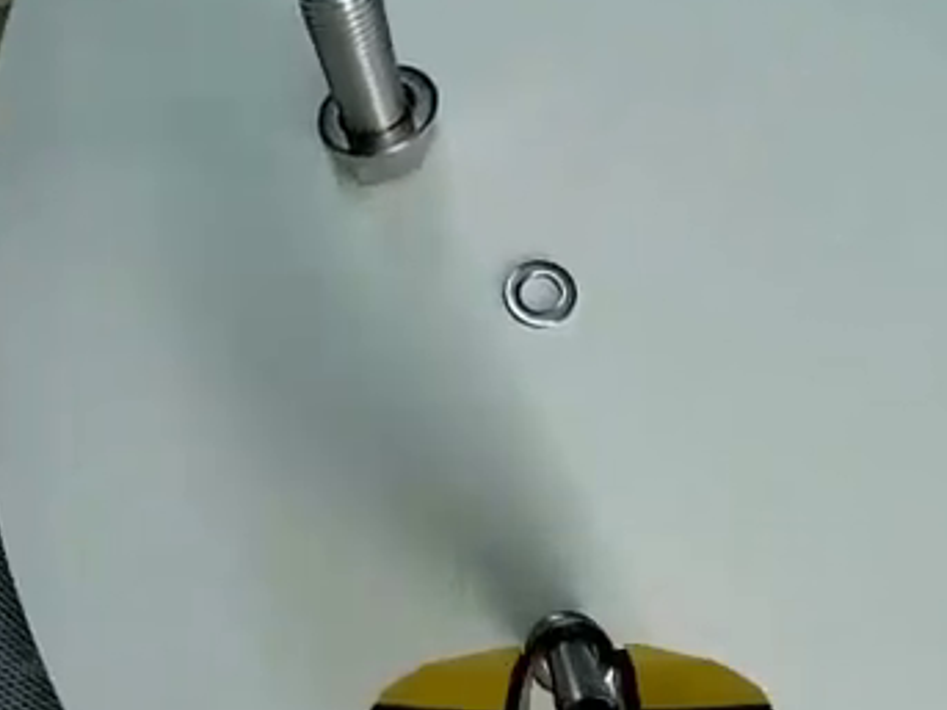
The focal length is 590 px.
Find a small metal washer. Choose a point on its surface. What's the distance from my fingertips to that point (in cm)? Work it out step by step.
Where the fingertips would meet: pixel (603, 633), depth ≈ 12.8 cm
Small metal washer: pixel (537, 274), depth ≈ 15.8 cm
Forward = object depth − fingertip depth = 15.8 − 12.8 = 3.0 cm
Right of the fingertips ≈ -1.6 cm
Down from the fingertips ≈ -8.8 cm
Straight-line distance = √(forward² + right² + down²) = √(3.0² + (-1.6)² + (-8.8)²) = 9.4 cm
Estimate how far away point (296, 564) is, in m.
0.137
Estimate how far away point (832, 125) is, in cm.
17.8
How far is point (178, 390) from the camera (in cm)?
14.5
